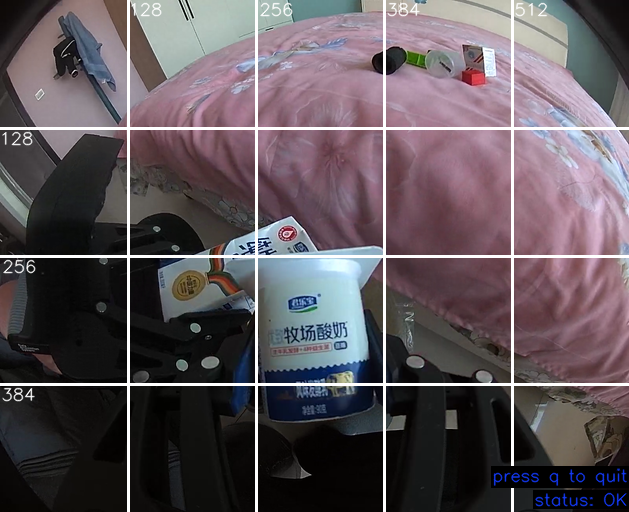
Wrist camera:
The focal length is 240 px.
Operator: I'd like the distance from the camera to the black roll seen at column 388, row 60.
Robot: ~211 mm
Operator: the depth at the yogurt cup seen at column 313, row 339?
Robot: ~80 mm
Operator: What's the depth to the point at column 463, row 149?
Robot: ~152 mm
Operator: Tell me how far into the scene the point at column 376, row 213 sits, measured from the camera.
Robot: ~211 mm
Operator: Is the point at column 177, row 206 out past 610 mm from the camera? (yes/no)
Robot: Yes
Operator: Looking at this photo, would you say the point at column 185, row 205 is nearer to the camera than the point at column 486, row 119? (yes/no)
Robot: No
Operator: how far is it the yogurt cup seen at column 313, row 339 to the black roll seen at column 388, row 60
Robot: ~315 mm
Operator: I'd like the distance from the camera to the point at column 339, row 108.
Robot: ~201 mm
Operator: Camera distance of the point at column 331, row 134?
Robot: ~204 mm
